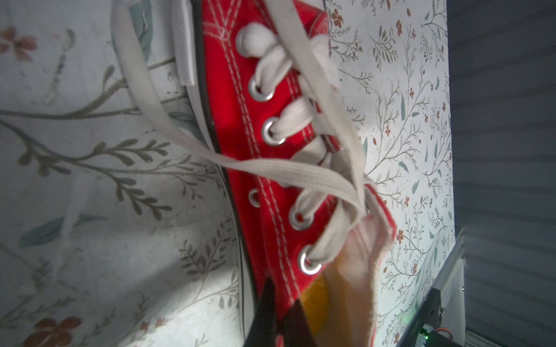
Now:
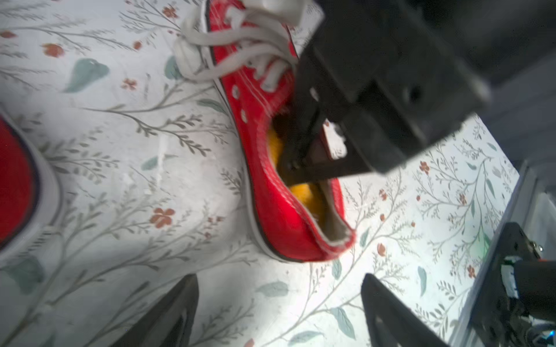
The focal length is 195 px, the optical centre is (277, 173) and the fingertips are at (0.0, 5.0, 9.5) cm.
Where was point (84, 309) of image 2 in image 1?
out of view
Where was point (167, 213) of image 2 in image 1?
[64, 325]
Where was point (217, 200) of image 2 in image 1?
[164, 293]
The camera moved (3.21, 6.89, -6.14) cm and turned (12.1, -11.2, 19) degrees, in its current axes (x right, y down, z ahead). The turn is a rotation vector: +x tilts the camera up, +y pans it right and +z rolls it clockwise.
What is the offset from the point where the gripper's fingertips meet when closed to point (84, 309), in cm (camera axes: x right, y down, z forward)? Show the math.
Match in image 1: out of view, so can't triangulate
Estimated depth ≈ 10.7 cm
Right of the camera ≈ -10.6 cm
Down from the camera ≈ 7.0 cm
Offset = (right, down, depth) - fingertips = (-10.6, 7.0, 10.7) - (0.0, 5.0, 9.5) = (-10.6, 2.0, 1.2) cm
Would closing now pinch that exact spot? no
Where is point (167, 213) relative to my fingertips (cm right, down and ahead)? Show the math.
Match in image 1: (64, 325)
Lens distortion: small
Corrected for the turn = (64, 325) rotated by (-12.1, 11.2, -19) degrees = (162, 434)
Disparity in y = 434 - 213 = 221 px
Pixels from centre = 434 - 173 = 261 px
Depth = (focal length × move down - pixels from centre × move ahead) / disparity = (195 × 6.89 - 261 × (-6.14)) / 221 = (1343.55 - (-1602.54)) / 221 = 2946.09 / 221 = 13.3 cm
Right of the camera ≈ -7.5 cm
Down from the camera ≈ 2.5 cm
Offset = (right, down, depth) - fingertips = (-7.5, 2.5, 13.3) - (0.0, 5.0, 9.5) = (-7.5, -2.5, 3.8) cm
Would closing now pinch that exact spot? no
